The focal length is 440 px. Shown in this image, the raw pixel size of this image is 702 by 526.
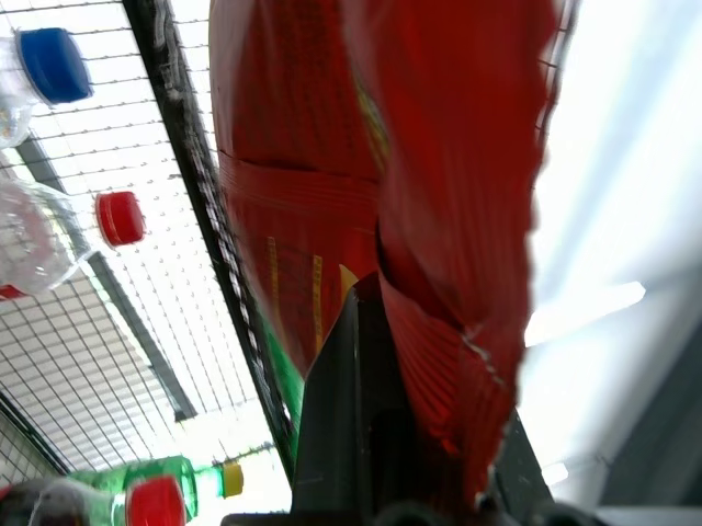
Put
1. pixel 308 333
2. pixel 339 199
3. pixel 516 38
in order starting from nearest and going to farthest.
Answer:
1. pixel 516 38
2. pixel 339 199
3. pixel 308 333

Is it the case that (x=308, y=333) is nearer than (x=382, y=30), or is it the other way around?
(x=382, y=30)

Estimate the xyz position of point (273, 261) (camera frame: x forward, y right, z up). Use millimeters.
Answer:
(148, -26, 0)

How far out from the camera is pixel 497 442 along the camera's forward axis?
0.065 metres

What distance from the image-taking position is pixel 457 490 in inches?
2.78

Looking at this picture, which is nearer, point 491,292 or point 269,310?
point 491,292

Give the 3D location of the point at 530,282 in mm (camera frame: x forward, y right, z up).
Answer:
(63, 26, -3)

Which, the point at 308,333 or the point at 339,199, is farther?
the point at 308,333

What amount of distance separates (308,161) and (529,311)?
0.073 m

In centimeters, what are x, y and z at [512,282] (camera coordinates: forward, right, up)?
(6.5, 2.4, -0.3)

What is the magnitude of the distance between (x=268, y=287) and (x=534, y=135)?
11.4 centimetres

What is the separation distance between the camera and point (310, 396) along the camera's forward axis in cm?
7.3

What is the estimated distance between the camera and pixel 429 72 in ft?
0.221

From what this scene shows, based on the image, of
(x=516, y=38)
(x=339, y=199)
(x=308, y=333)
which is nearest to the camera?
(x=516, y=38)

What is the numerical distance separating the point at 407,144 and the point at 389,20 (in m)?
0.021

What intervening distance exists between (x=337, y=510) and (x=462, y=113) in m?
0.062

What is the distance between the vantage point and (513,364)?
0.208 feet

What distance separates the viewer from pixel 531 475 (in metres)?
0.066

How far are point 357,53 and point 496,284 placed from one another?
0.046m

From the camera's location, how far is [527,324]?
2.52 inches

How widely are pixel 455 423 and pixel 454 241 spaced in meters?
0.029

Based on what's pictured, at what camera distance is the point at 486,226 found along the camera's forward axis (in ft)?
0.218

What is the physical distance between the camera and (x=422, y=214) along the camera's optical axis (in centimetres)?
7.3
